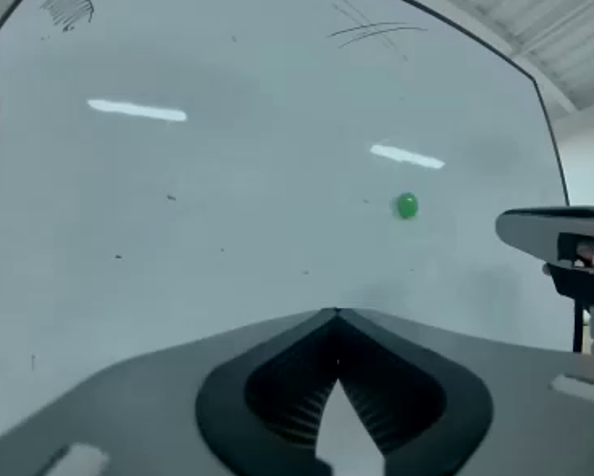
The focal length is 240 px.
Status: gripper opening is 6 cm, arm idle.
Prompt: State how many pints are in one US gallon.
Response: 8 pints

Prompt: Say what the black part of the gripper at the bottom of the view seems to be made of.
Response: It seems to be made of flexible rubber or plastic.

Prompt: the depth at pixel 401,12? Report lengths in mm.
Response: 318mm

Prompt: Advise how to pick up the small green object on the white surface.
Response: Grip it gently by its sides and pull it straight off the surface.

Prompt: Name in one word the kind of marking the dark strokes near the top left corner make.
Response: Scribble

Prompt: Of the green magnet near 404,205 and pixel 510,225, which one is farther from the camera?
Response: the green magnet near 404,205

Prompt: Report the depth value at pixel 507,331. Report lengths in mm.
Response: 300mm

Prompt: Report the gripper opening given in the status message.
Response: The gripper opening is 6 cm.

Prompt: How far is pixel 420,281 from me, looking through this camera? Report lengths in mm.
Response: 269mm

